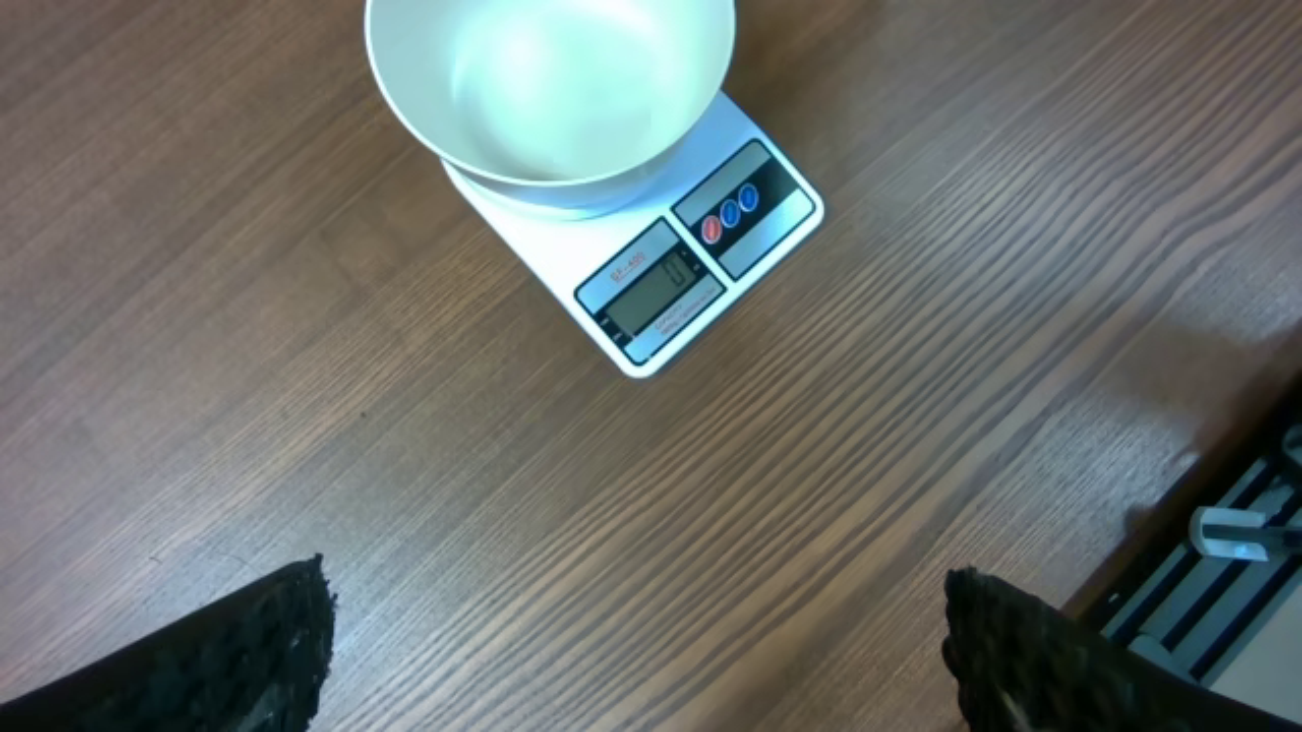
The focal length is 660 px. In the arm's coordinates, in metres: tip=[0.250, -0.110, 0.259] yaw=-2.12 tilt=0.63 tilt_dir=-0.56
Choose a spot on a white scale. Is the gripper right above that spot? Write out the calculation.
White scale: at (654, 265)
Where the gripper would land: (646, 512)
Offset right in the picture ≈ 0.002 m
Offset up in the picture ≈ 0.134 m
Picture right, in the arm's axes = (cos(yaw), sin(yaw)) = (cos(-2.12), sin(-2.12)) = (-0.522, -0.853)
Picture up, in the arm's axes = (-sin(yaw), cos(yaw)) = (0.853, -0.522)
Move = offset right × picture right + offset up × picture up = 0.002 × (-0.522, -0.853) + 0.134 × (0.853, -0.522) = (0.113, -0.072) m
Target = tip + move = (0.250, -0.110) + (0.113, -0.072) = (0.363, -0.182) m
Distance to move = √(0.113² + (-0.072)²) = 0.134 m
Lined up (within 0.02 m)? 0.134 ≥ 0.02, so no
